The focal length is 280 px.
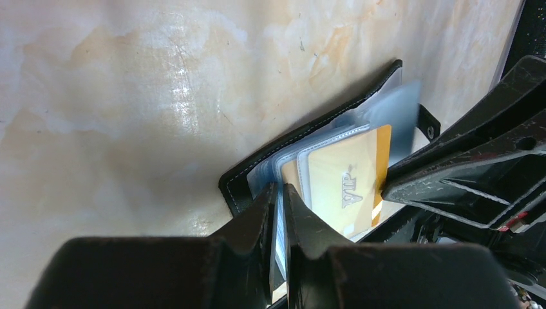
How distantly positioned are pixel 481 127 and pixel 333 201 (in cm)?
10.4

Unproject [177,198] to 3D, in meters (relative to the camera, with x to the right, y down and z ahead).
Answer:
(-0.044, 0.019, 0.122)

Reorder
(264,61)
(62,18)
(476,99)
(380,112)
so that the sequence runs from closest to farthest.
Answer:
(62,18) < (264,61) < (380,112) < (476,99)

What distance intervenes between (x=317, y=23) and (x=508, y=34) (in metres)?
0.38

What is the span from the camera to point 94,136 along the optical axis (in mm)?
92

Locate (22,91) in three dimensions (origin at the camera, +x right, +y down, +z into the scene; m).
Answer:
(-0.071, -0.018, 0.077)

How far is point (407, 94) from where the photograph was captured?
0.18m

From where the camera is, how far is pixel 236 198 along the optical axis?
13.9 cm

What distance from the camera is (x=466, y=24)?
263 mm

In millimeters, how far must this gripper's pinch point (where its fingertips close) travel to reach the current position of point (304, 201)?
20

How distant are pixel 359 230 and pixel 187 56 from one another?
159mm

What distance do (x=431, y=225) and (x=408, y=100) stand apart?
11.04 inches

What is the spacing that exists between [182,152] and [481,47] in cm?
35.9

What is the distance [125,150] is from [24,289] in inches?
2.25

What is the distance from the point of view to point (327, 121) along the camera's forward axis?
160 mm

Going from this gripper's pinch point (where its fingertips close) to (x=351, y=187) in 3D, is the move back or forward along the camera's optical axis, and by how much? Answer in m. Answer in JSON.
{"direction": "forward", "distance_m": 0.021}

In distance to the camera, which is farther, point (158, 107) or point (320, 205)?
point (320, 205)

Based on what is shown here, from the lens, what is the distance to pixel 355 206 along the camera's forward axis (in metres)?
0.18

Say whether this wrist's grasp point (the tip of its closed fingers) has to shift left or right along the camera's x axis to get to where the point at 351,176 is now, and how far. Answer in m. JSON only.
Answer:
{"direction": "right", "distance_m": 0.044}

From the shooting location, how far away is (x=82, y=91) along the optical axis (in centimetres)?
8.6

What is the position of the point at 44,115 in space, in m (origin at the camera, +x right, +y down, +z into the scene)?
(-0.069, -0.012, 0.082)

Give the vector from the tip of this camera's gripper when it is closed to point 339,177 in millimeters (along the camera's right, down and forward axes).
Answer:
(36, -6, 13)

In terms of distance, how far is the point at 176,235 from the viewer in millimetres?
128

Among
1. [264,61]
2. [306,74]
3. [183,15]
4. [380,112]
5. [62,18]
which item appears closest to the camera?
[62,18]

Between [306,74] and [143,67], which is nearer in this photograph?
[143,67]

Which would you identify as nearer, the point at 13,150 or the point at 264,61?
the point at 13,150

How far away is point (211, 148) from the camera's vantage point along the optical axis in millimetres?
124
